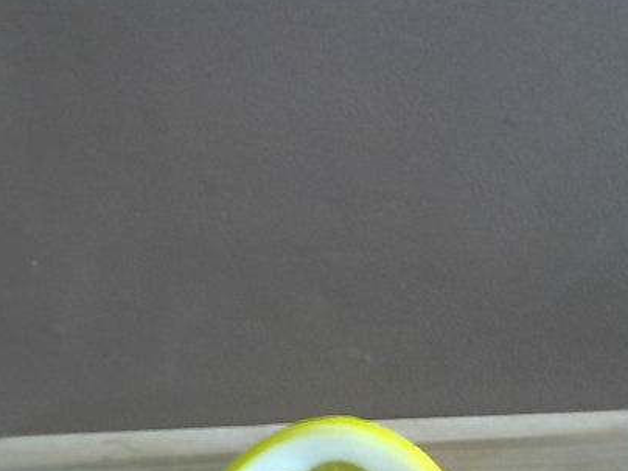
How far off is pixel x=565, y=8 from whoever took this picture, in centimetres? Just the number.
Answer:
18.1
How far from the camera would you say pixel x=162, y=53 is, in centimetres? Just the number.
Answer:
17.9
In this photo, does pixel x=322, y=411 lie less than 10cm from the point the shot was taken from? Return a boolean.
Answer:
False
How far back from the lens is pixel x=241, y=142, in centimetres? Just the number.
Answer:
17.9
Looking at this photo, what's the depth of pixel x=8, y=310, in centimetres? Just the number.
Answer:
17.6
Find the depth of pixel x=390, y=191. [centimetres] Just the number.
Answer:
17.9
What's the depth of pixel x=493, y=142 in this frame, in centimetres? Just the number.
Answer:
18.0
